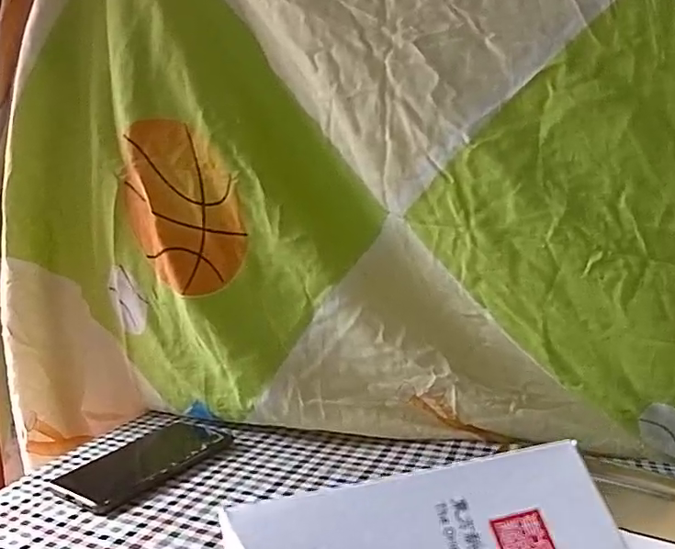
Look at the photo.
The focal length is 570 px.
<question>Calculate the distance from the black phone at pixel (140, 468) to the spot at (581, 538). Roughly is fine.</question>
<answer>Around 384 millimetres</answer>
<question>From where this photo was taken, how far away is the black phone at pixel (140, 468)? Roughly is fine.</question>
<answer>Around 401 millimetres</answer>
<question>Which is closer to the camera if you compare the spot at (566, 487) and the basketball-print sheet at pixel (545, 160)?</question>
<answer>The spot at (566, 487)</answer>
